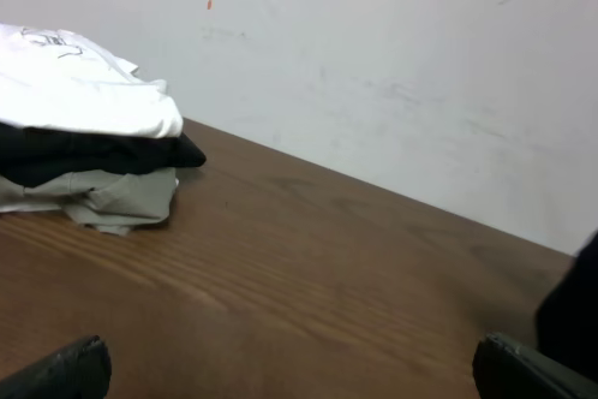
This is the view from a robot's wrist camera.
[request] Work out where to send the fingers, relative to themselves, to reach the white garment at (23, 77). [metres]
[reply] 0.207 m left; 0.038 m up; 0.240 m forward
[request] What is the remaining forward travel for the fingers to reach the black fabric at (31, 155)? [metres]
[reply] 0.202 m
[request] How far does the TCP still need to travel forward to reach the level of the beige cloth at (112, 202)? [metres]
[reply] 0.223 m
